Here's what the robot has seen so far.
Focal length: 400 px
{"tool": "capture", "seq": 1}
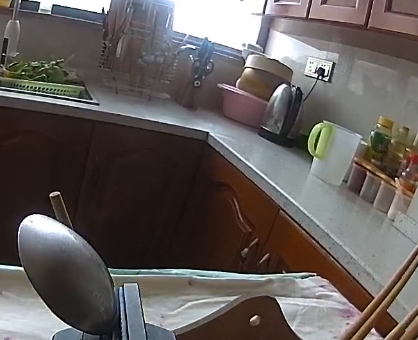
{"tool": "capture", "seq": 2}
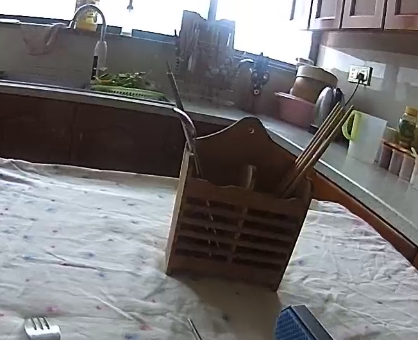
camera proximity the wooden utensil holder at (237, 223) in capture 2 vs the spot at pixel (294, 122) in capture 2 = the wooden utensil holder at (237, 223) in capture 2
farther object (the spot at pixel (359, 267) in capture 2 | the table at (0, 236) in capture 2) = the spot at pixel (359, 267) in capture 2
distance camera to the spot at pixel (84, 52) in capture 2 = 179.4 cm
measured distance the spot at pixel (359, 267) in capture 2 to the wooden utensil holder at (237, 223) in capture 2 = 28.1 cm
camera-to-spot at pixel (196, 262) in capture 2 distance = 44.4 cm
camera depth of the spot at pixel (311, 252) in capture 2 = 60.0 cm
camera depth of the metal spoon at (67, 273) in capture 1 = 8.9 cm
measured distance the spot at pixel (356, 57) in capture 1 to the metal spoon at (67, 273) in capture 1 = 158.5 cm
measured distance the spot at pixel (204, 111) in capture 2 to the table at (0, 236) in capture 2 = 118.6 cm
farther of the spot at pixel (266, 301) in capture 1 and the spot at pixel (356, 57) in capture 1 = the spot at pixel (356, 57) in capture 1
